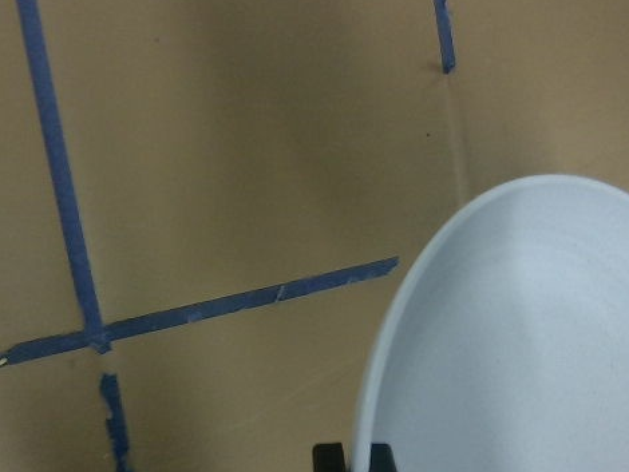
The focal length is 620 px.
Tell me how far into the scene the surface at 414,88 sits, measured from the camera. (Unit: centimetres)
Around 39.9 cm.
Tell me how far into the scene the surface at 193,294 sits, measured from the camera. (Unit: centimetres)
Around 35.2 cm.
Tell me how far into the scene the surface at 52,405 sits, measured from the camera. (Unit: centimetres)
Around 32.6 cm.
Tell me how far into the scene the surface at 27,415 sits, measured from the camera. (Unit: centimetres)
Around 32.2 cm.
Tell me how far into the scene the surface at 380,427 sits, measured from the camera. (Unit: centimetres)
Around 16.4 cm.
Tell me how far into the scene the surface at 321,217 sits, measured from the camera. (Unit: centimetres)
Around 37.8 cm.
